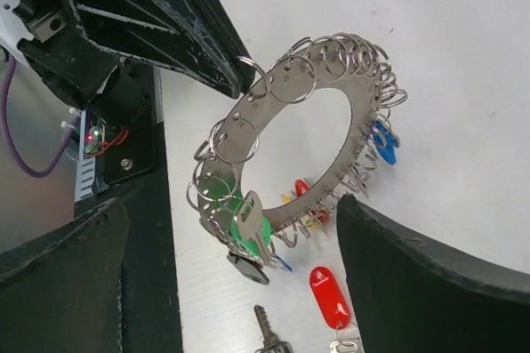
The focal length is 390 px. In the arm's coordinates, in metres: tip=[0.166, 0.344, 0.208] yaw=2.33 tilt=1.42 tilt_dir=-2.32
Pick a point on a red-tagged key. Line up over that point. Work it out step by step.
Red-tagged key: at (326, 291)
Where the gripper would land: (326, 294)
Error right in the image ≈ 0.001 m
Error up in the image ≈ 0.002 m
Image right, in the arm's axes = (cos(yaw), sin(yaw)) = (cos(2.33), sin(2.33)) = (-0.688, 0.725)
Image up, in the arm's axes = (-sin(yaw), cos(yaw)) = (-0.725, -0.688)
Move = error right × image right + error up × image up = 0.001 × (-0.688, 0.725) + 0.002 × (-0.725, -0.688) = (-0.002, -0.001) m
New position = tip + move = (0.166, 0.344) + (-0.002, -0.001) = (0.164, 0.343) m
Distance to move = √((-0.002)² + (-0.001)²) = 0.002 m
Lined up before the move (within 0.02 m)? 0.002 < 0.02, so yes
